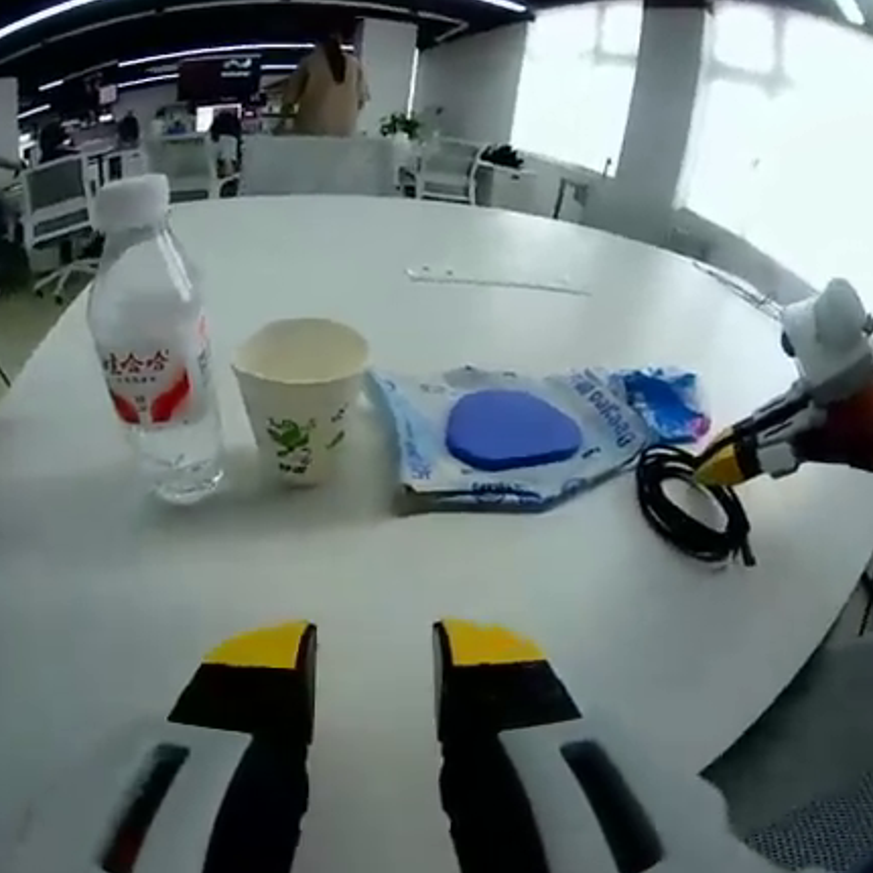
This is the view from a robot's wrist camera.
length estimate for the paper cup	0.096 meters
width (the paper cup)	0.057 meters
the paper cup observed depth	0.248 meters
